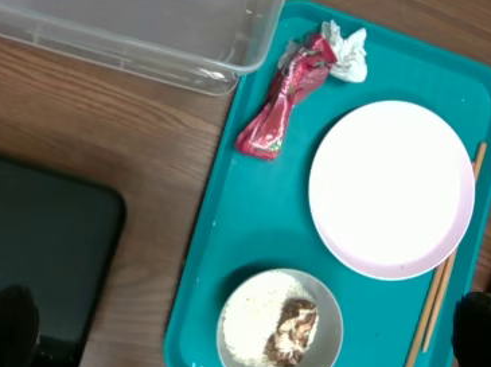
<question>Which direction in the picture, left or right, would the red wrapper travel if it were pushed directly toward the gripper?</question>
<answer>left</answer>
<question>Is the gripper's left side, from the camera's view, the side facing the red wrapper?</question>
<answer>no</answer>
